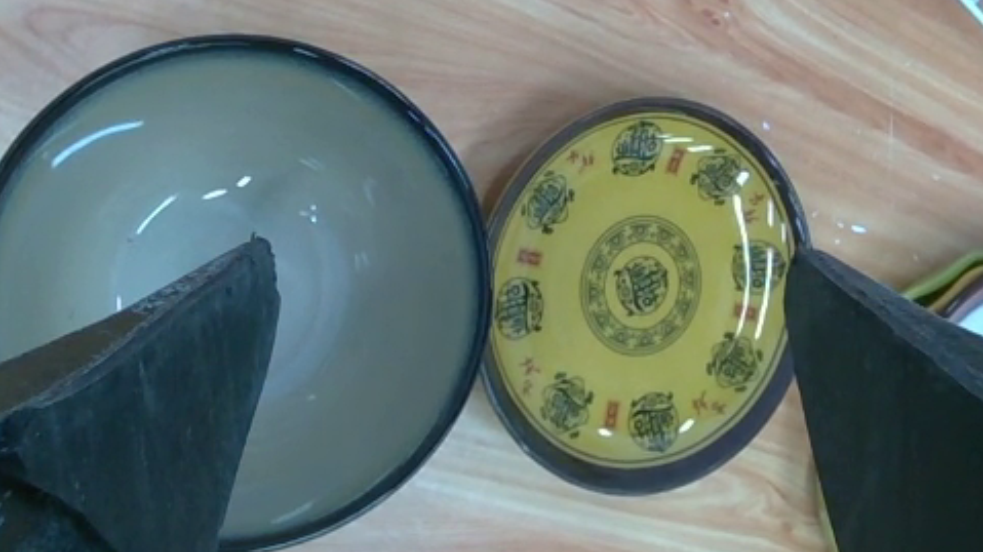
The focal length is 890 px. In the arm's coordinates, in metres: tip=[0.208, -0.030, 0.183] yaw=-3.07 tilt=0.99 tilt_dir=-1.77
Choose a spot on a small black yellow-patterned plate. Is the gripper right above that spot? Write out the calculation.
Small black yellow-patterned plate: at (647, 228)
Going straight down, the gripper lands at: (381, 234)
Gap right in the picture: about 0.119 m
Gap up in the picture: about -0.001 m
Picture right, in the arm's axes = (cos(yaw), sin(yaw)) = (cos(-3.07), sin(-3.07)) = (-0.997, -0.072)
Picture up, in the arm's axes = (-sin(yaw), cos(yaw)) = (0.072, -0.997)
Move = gap right * picture right + gap up * picture up = 0.119 * (-0.997, -0.072) + (-0.001) * (0.072, -0.997) = (-0.119, -0.008) m
Goal = tip + move = (0.208, -0.030) + (-0.119, -0.008) = (0.089, -0.038) m
Distance to move = sqrt((-0.119)^2 + (-0.008)^2) = 0.119 m
Lined up (within 0.02 m)? 0.119 >= 0.02, so no
